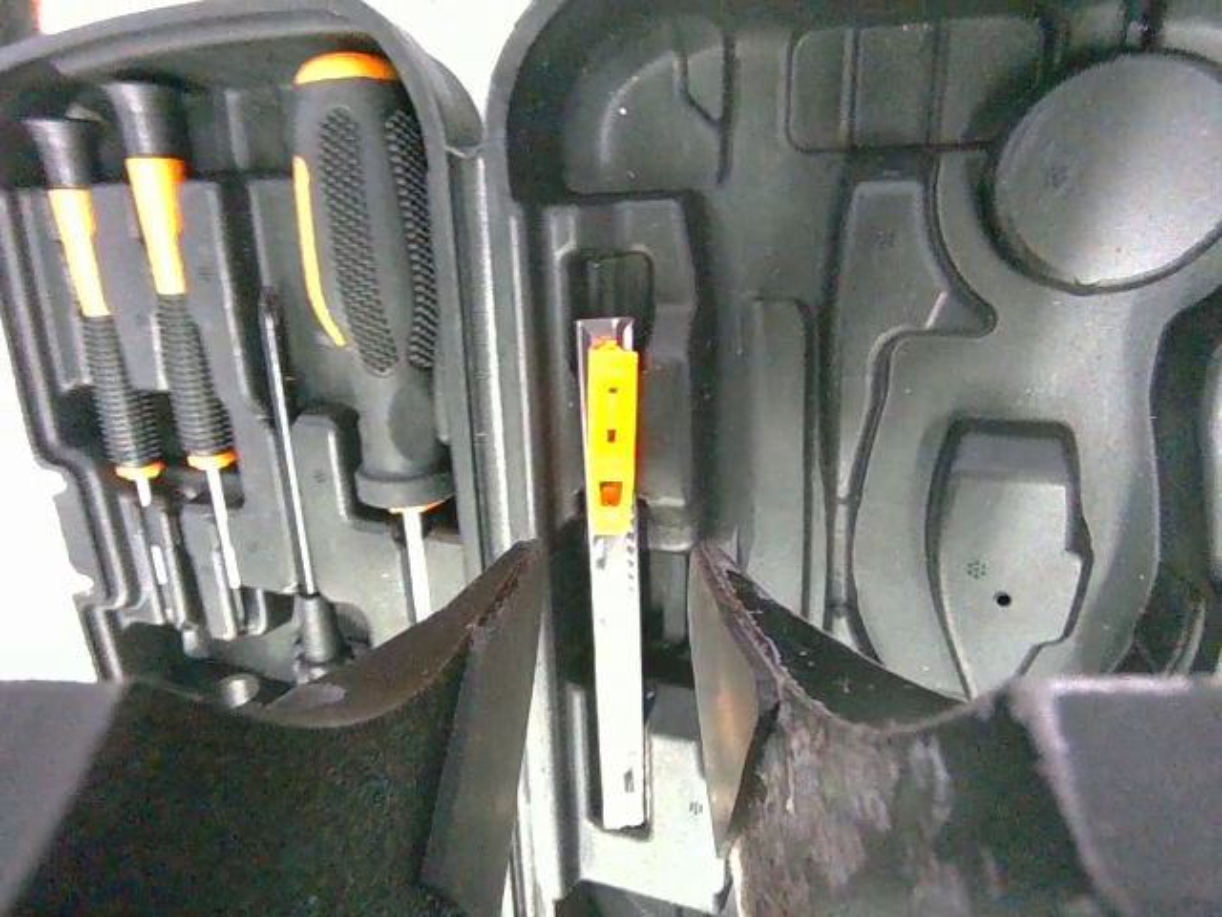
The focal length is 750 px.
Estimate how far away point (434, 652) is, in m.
0.089
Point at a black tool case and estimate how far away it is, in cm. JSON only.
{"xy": [902, 237], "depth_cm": 13.4}
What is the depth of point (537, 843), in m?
0.189
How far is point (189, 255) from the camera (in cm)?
18.2
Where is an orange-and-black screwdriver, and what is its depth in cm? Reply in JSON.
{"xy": [65, 142], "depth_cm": 18.4}
